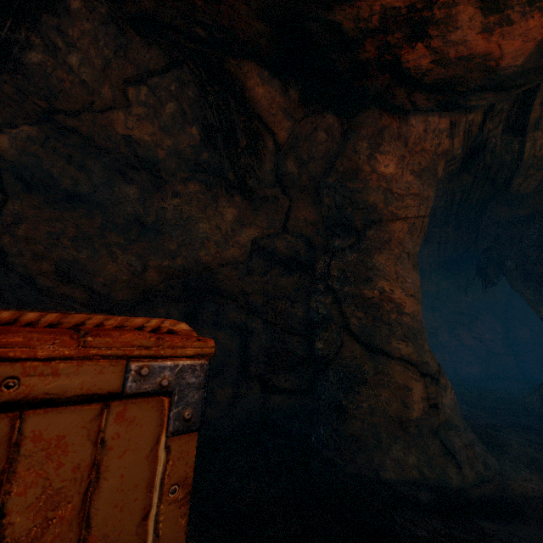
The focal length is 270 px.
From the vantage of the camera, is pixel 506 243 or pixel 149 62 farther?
pixel 506 243

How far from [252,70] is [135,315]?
3.84 metres

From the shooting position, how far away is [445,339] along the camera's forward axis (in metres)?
12.2

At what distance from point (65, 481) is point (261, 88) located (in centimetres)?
441

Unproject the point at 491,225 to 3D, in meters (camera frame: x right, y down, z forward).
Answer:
(6.20, -1.30, 7.64)

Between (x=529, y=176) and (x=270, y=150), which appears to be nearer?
(x=270, y=150)

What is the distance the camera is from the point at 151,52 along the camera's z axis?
11.5 ft

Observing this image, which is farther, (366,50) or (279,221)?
(279,221)

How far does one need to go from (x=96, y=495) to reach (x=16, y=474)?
0.18 metres

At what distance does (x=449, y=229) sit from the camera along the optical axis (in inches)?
324

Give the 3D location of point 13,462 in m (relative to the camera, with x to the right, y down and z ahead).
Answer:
(-0.55, 0.41, 0.58)

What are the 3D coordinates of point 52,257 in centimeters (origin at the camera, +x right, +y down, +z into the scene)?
(-282, -18, 349)

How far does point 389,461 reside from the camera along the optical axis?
3.33 metres

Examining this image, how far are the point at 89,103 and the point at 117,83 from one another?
0.44 m

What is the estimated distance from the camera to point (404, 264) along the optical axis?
13.2ft

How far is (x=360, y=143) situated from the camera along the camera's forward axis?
4070mm

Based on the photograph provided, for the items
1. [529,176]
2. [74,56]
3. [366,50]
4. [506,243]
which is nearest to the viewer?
[366,50]

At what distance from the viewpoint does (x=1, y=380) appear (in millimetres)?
560

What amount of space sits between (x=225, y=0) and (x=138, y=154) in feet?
7.22

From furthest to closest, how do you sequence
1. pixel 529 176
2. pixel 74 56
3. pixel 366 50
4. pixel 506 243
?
pixel 506 243 → pixel 529 176 → pixel 74 56 → pixel 366 50

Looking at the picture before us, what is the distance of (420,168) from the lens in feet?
13.6

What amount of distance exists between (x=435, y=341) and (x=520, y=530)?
1070 cm

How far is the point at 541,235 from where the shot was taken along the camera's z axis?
6.51m
